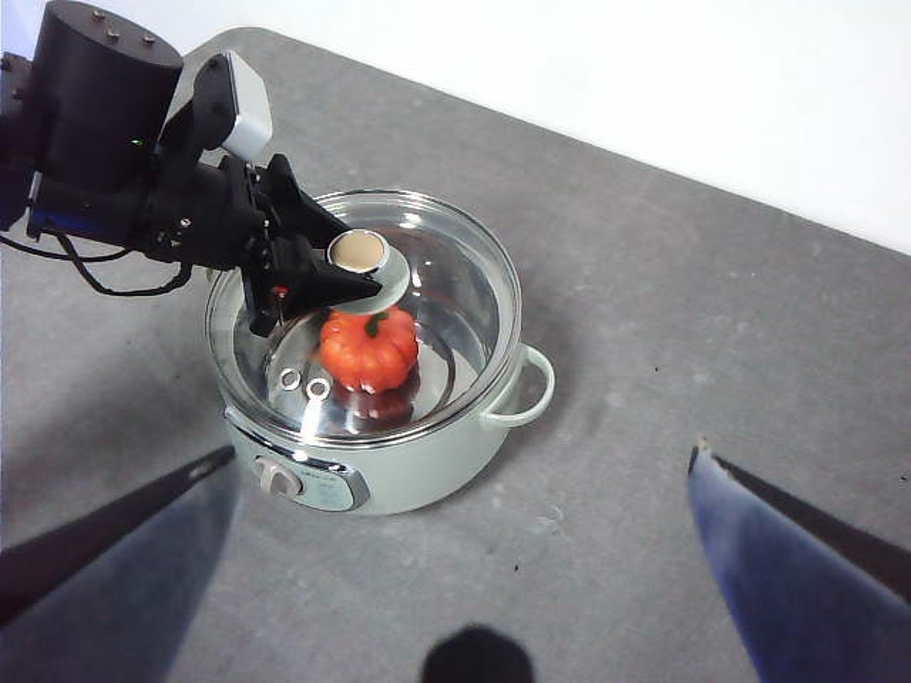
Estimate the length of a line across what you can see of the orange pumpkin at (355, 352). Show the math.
Actual span ≈ 7.8 cm
Edge pixels: (320, 355), (416, 347)
Span in the image = √((416 - 320)² + (355 - 347)²) = 96 px
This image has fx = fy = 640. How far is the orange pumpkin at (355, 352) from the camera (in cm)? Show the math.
Distance from the camera = focal length · actual span / span in the image = 640 · 7.8 / 96 = 52.0 cm
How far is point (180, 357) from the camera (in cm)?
62.6
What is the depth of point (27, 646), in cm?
7.3
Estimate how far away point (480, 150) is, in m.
0.82
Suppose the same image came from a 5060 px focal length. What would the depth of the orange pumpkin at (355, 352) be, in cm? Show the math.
Distance from the camera = focal length · actual span / span in the image = 5060 · 7.8 / 96 = 411.1 cm
